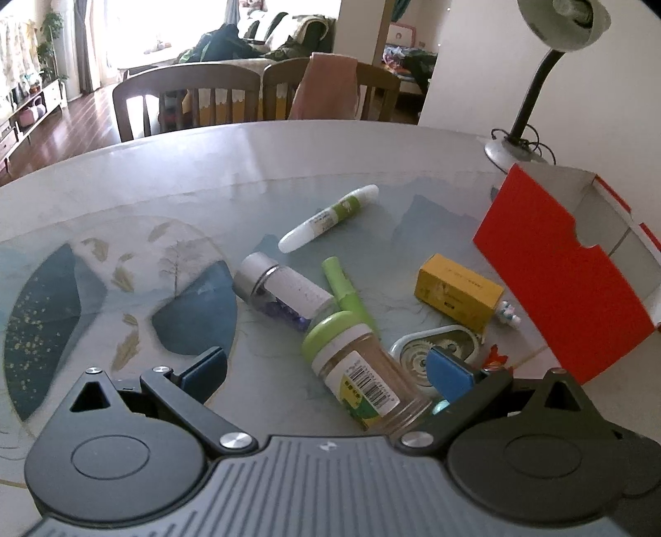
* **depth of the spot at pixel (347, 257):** 276 millimetres
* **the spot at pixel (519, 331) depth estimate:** 245 millimetres
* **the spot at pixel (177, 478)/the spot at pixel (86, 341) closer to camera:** the spot at pixel (177, 478)
